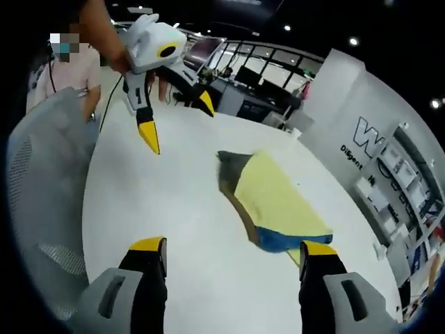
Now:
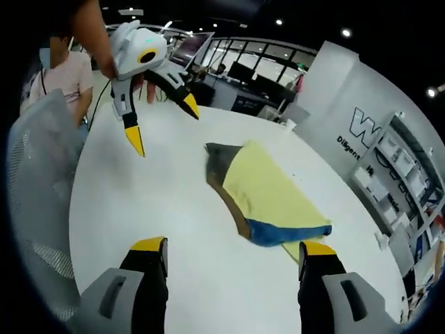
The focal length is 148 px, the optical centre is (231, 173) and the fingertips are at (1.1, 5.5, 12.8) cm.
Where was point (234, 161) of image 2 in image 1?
[245, 169]
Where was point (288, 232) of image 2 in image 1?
[294, 240]
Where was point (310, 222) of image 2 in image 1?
[313, 230]
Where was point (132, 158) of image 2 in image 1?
[144, 160]
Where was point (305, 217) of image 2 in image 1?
[309, 226]
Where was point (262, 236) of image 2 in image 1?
[270, 243]
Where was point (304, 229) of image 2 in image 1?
[307, 237]
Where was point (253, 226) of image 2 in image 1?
[262, 233]
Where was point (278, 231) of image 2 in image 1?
[284, 239]
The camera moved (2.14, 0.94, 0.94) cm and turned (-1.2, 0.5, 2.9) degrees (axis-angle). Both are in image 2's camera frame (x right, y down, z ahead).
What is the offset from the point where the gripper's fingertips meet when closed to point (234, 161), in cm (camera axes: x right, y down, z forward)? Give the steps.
Match in image 1: (245, 169)
Lens distortion: small
With the camera's turn undone = (245, 169) rotated by (1.2, -0.5, -2.9) degrees = (243, 165)
Shift in x = 243 − 234 = 9 px, too small to triangulate
Depth ≈ 37.4 cm
Right of the camera ≈ 0.9 cm
Down from the camera ≈ -3.2 cm
Offset = (right, down, depth) − fingertips = (0.9, -3.2, 37.4) − (1.1, 5.5, 12.8) = (-0.2, -8.7, 24.6) cm
If I closed now, would that point be between the fingertips? no
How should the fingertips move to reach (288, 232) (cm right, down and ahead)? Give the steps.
Match in image 1: (294, 240)
Lens distortion: too large to triangulate
Depth ≈ 26.0 cm
Right of the camera ≈ 11.4 cm
Down from the camera ≈ 11.7 cm
Offset = (right, down, depth) − fingertips = (11.4, 11.7, 26.0) − (1.1, 5.5, 12.8) = (10.3, 6.2, 13.2) cm
If I closed now, would that point be between the fingertips? no
